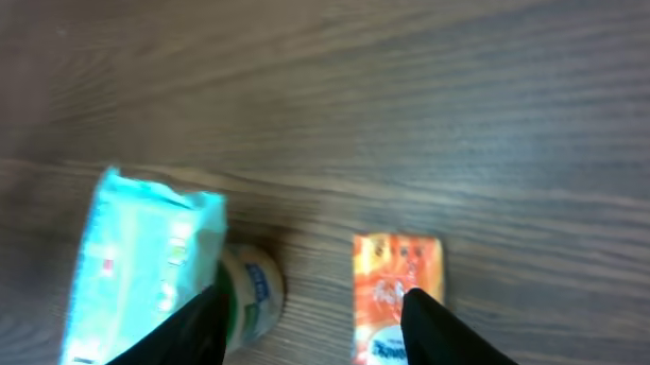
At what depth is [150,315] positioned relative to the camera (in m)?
0.149

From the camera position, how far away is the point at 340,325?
22.7cm

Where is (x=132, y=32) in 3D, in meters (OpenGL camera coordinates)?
(-0.193, 0.150, -0.335)

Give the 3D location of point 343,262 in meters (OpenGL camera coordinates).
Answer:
(0.012, -0.054, -0.232)

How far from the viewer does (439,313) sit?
0.076 meters

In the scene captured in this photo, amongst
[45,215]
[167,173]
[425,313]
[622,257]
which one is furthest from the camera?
[45,215]

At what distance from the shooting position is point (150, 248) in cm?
15.2

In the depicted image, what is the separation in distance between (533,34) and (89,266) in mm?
278

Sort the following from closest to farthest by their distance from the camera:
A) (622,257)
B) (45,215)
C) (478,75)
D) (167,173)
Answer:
(622,257) → (478,75) → (167,173) → (45,215)

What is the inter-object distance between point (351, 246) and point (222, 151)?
0.130 m

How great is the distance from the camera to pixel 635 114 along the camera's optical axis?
0.610 feet

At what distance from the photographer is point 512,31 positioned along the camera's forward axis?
0.697ft

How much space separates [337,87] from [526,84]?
4.72 inches

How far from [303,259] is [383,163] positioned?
0.283ft

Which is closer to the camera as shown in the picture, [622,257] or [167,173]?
[622,257]

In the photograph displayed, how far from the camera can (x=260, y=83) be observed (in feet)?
0.896

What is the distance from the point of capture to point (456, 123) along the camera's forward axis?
21.7 cm

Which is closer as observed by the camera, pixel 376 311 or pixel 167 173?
pixel 376 311

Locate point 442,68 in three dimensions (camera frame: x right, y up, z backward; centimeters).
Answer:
(7.6, 7.4, -22.5)

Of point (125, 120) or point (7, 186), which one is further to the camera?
point (7, 186)

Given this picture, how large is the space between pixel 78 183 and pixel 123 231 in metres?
0.234

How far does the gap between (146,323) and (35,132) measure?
348 mm

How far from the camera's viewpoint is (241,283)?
0.642 ft
